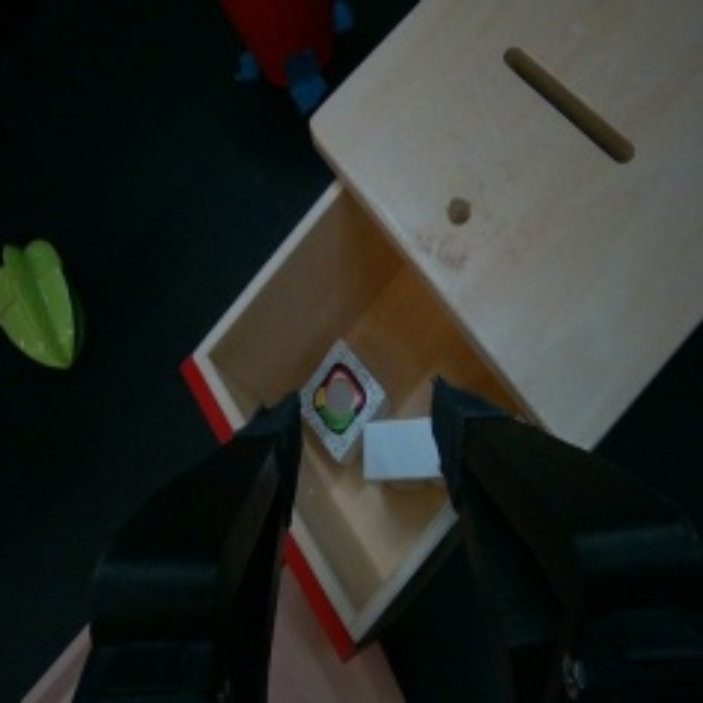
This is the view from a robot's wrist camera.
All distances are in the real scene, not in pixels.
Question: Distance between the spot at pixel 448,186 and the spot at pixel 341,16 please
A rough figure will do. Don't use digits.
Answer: Twenty-one centimetres.

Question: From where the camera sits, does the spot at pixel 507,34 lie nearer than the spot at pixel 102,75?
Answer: Yes.

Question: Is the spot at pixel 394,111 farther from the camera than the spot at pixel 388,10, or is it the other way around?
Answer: The spot at pixel 388,10.

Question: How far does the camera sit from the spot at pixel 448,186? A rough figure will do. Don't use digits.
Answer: Eighteen centimetres.

